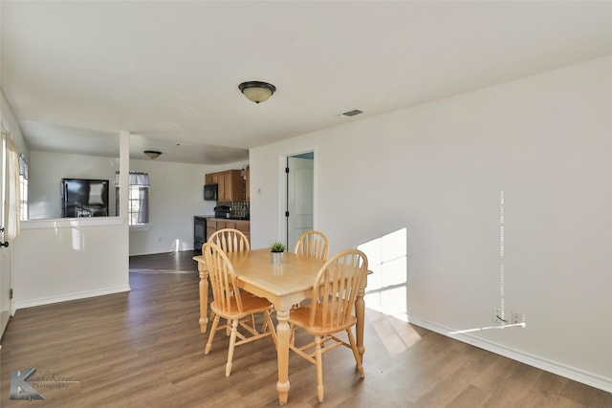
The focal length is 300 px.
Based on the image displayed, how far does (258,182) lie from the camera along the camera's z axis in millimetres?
5453

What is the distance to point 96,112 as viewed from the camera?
334cm

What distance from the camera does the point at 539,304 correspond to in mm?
2357

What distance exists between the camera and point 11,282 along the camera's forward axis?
11.4ft

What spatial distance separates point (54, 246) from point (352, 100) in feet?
13.1

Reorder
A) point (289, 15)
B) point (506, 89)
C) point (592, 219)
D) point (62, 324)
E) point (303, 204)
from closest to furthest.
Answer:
point (289, 15) < point (592, 219) < point (506, 89) < point (62, 324) < point (303, 204)

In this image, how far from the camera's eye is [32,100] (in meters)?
2.98

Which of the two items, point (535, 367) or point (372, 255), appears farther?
point (372, 255)

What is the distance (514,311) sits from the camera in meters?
2.48

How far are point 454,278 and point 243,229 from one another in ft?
13.7

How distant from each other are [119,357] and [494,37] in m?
3.53

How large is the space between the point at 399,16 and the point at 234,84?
1.44 metres

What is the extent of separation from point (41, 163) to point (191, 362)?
6.12 metres

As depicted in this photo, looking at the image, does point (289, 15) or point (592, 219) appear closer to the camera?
point (289, 15)

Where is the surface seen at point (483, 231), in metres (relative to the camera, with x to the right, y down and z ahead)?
(1.54, 0.24, 2.65)

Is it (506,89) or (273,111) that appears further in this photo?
(273,111)

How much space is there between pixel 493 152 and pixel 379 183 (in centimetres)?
120

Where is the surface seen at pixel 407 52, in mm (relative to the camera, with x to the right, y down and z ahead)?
(677, -1010, 2023)

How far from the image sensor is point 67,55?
2.08 m

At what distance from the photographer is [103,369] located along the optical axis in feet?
7.50

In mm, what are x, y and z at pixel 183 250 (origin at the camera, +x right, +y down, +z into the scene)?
(-3153, 1202, 7816)

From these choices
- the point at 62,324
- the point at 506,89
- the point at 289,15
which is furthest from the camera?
the point at 62,324

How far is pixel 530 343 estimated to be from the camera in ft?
7.88
